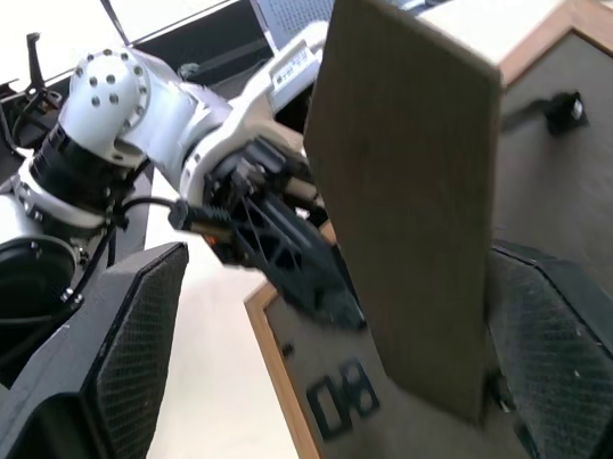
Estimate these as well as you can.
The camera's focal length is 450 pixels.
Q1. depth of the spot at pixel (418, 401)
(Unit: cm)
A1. Its depth is about 16.3 centimetres.

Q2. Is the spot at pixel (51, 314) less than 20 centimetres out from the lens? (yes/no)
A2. no

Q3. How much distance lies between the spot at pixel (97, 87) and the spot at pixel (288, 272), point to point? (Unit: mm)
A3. 153 millimetres

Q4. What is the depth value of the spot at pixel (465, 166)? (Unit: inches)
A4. Roughly 3.3 inches from the viewpoint.

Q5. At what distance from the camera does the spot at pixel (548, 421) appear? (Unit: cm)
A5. The depth is 7.6 centimetres.

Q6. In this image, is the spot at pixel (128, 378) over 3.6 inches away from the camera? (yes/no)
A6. no

